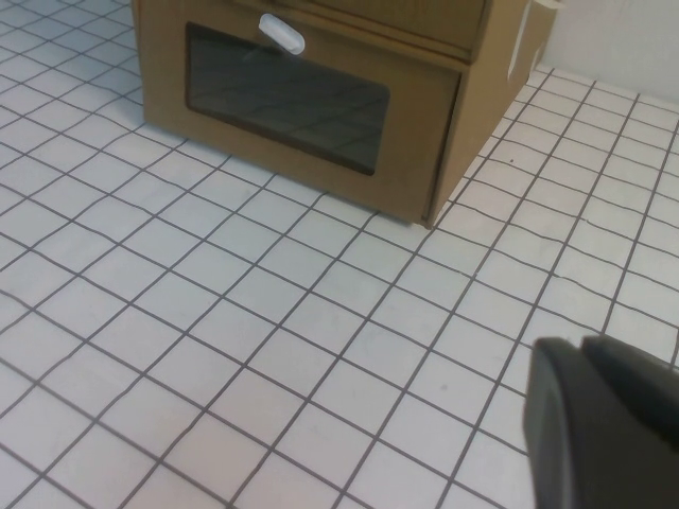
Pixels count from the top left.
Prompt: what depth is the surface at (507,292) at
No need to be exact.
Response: Looks like 481 mm.

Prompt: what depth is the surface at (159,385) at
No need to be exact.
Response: Looks like 401 mm.

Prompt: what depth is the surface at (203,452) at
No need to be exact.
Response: Looks like 370 mm.

